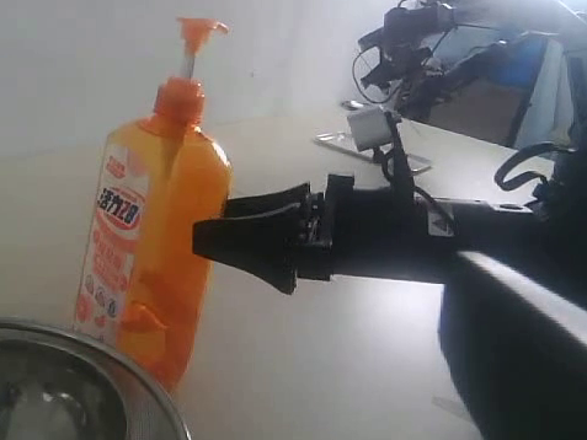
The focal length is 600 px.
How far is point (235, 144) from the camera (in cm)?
121.2
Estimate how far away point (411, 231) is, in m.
0.378
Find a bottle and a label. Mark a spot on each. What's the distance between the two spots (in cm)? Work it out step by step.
Bottle: pixel (166, 172), depth ≈ 35.4 cm
Label: pixel (108, 262), depth ≈ 39.1 cm
Gap across the image ≈ 7.2 cm
Depth gap = 39.1 - 35.4 = 3.7 cm
Distance = sqrt(gap across the image^2 + depth gap^2) = sqrt(7.2^2 + 3.7^2) = 8.1 cm
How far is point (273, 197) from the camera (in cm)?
41.4
